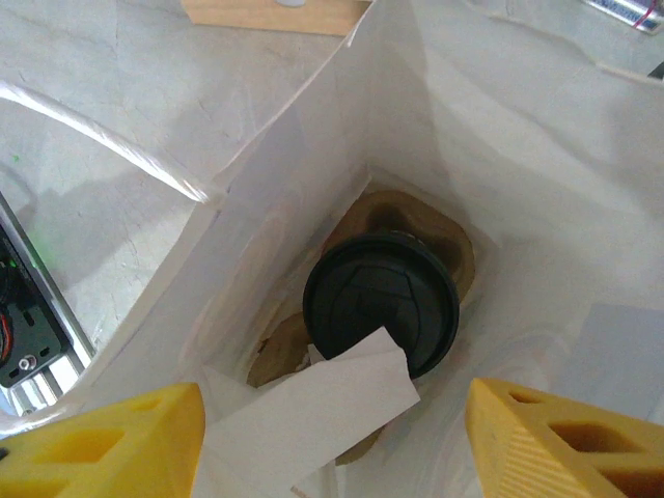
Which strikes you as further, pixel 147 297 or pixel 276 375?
pixel 276 375

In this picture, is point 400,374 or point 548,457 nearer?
point 548,457

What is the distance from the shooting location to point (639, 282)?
12.7 cm

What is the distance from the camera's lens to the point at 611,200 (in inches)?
5.66

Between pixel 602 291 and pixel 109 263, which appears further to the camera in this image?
pixel 109 263

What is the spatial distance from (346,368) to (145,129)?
0.318 metres

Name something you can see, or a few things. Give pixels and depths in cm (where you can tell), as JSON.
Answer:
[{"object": "bag", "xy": [311, 145], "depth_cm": 14.4}, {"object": "brown carrier", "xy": [462, 249], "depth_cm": 31.6}, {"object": "handle", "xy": [104, 130]}, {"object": "folded white paper", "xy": [311, 415], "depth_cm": 18.9}]

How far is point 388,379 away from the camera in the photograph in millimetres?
202

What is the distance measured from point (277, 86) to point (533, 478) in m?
0.378

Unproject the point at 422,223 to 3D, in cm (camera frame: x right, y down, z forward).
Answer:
(7.5, -2.1, 32.1)

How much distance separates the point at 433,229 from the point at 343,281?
0.129m

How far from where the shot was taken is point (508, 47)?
0.109 meters

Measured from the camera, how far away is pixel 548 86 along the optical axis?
115 millimetres

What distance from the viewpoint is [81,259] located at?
0.385 meters

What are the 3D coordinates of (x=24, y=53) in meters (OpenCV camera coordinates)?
(-0.303, -0.197, 0.405)

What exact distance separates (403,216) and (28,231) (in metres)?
0.357

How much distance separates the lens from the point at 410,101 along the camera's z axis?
15.5 cm

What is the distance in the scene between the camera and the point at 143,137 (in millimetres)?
389
